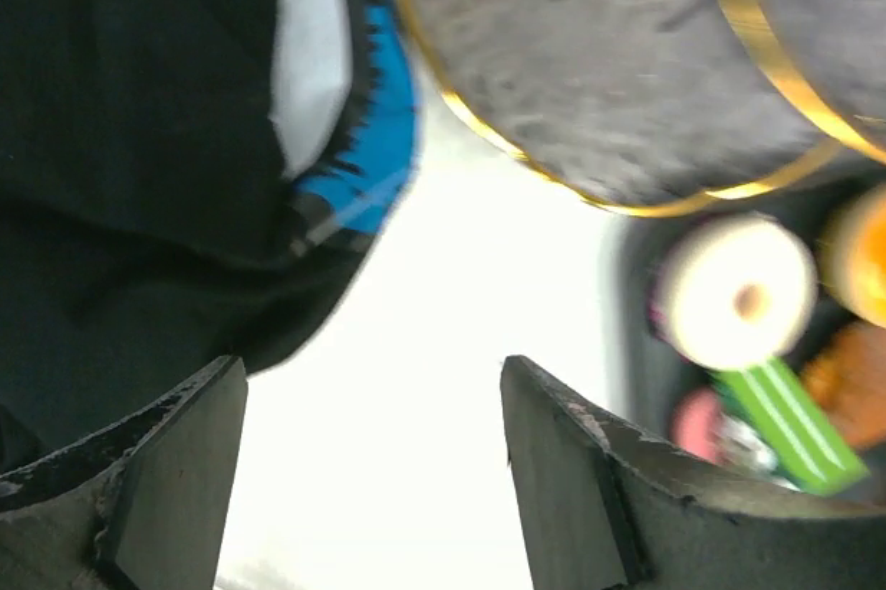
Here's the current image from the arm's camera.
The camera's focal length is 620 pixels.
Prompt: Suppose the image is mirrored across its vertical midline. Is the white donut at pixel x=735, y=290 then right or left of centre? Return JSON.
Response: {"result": "left"}

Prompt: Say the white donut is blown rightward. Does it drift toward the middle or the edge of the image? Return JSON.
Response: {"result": "the edge"}

